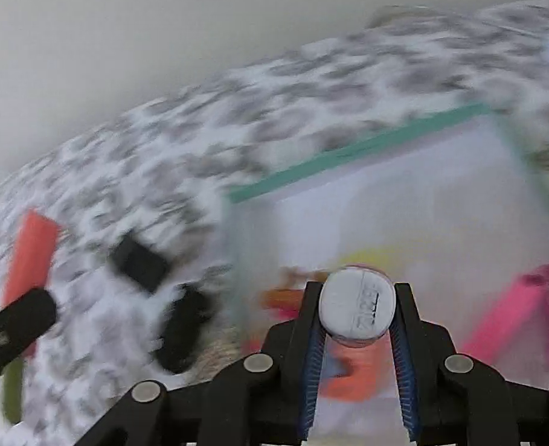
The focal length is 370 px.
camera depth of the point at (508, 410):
2.1 in
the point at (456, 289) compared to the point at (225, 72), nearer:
the point at (456, 289)
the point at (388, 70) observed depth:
14.4 in
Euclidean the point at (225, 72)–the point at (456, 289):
17.0 in
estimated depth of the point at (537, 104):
10.4 in
